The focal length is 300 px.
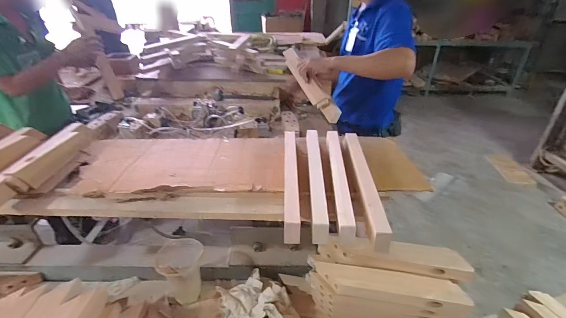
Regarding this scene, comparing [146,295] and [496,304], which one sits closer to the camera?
[146,295]

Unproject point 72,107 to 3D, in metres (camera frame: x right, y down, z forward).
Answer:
(-1.089, -0.266, 1.536)

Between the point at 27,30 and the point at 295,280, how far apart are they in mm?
1423

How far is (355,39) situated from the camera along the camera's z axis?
1.160 m

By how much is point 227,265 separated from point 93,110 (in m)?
1.208

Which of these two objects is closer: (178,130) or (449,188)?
(178,130)

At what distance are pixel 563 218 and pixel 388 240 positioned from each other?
2185mm

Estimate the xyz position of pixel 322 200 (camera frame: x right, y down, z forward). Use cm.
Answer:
(8.0, 8.5, 60.4)

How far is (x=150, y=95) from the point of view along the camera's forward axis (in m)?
1.625

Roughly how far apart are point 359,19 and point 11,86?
1.389m

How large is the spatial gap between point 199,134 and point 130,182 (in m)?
0.615

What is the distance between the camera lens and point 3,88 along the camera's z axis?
3.768 feet

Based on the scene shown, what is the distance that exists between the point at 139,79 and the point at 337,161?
148.7cm

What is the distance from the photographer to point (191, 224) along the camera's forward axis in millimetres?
1222

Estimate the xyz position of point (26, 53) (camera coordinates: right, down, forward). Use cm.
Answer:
(-102.5, -42.3, 118.6)

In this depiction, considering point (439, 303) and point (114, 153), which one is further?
point (114, 153)

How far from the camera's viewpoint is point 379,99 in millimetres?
1185

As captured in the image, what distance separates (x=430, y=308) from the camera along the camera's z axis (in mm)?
601

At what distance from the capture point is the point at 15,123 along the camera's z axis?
4.056ft

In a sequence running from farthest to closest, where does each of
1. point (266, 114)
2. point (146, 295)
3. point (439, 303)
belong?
point (266, 114)
point (146, 295)
point (439, 303)

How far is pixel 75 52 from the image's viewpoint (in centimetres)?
134.9

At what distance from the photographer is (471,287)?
4.994ft

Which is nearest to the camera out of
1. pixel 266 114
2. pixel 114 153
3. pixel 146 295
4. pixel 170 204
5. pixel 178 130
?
pixel 170 204
